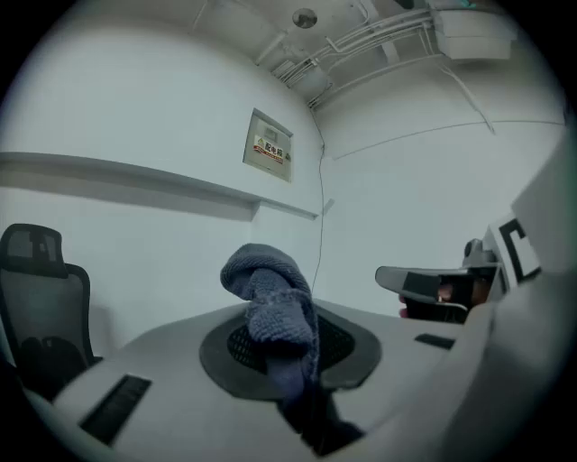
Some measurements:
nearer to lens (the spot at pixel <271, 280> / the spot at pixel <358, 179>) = the spot at pixel <271, 280>
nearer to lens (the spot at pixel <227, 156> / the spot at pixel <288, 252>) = the spot at pixel <227, 156>
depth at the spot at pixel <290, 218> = 1146 millimetres
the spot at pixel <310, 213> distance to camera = 1289 millimetres
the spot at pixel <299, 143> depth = 1204 millimetres
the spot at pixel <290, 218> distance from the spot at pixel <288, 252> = 282 millimetres
